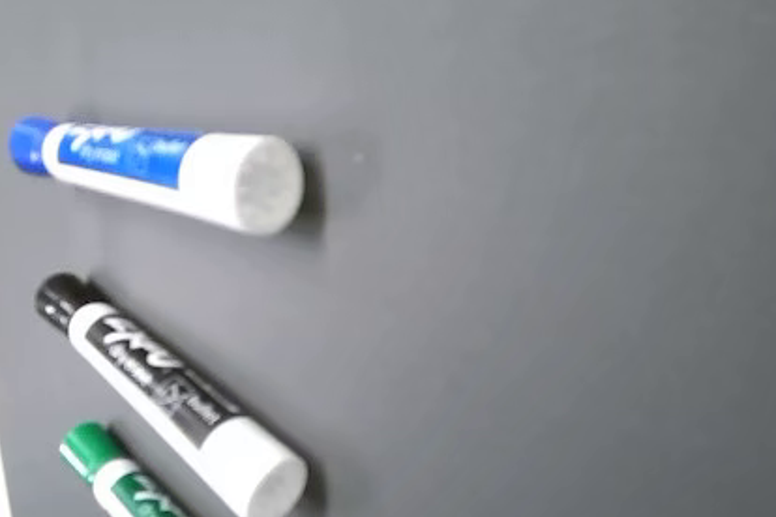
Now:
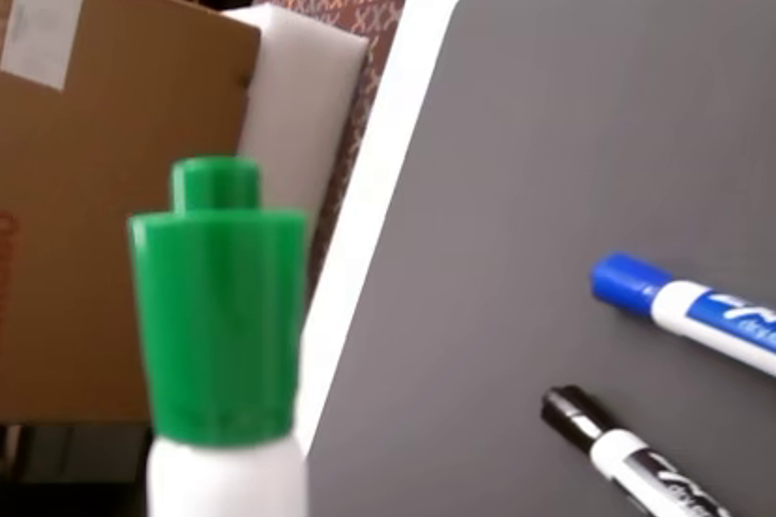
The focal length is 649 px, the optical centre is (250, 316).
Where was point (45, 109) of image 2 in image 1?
out of view
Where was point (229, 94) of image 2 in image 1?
out of view
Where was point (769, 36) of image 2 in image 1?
out of view
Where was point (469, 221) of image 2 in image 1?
out of view
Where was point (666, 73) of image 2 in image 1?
out of view
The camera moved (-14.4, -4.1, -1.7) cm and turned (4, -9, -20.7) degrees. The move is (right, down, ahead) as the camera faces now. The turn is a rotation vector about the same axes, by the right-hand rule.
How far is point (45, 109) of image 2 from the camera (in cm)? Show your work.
Match in image 1: out of view, so can't triangulate
Estimated depth ≈ 55.2 cm
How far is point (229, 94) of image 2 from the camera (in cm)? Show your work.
Match in image 1: out of view, so can't triangulate
Estimated depth ≈ 61.8 cm
